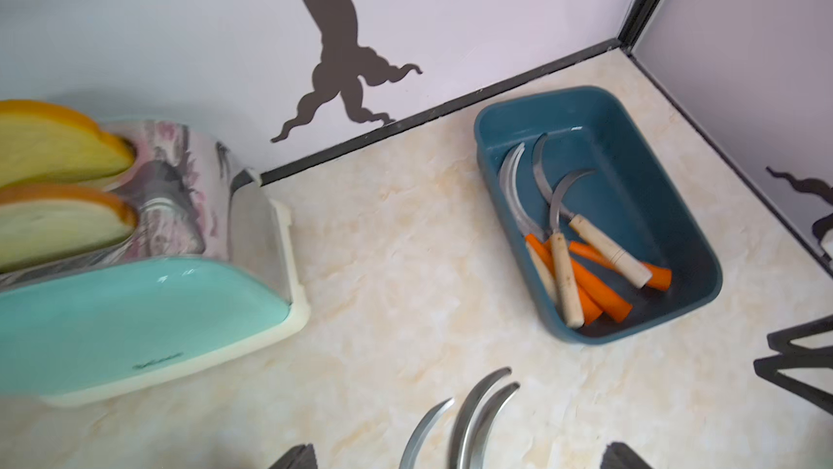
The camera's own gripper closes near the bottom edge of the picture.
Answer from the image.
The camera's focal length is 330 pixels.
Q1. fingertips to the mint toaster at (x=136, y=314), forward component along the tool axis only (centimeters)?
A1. 14.8 cm

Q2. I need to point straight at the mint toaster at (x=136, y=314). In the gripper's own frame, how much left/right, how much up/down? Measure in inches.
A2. left: 9.5 in and down: 1.8 in

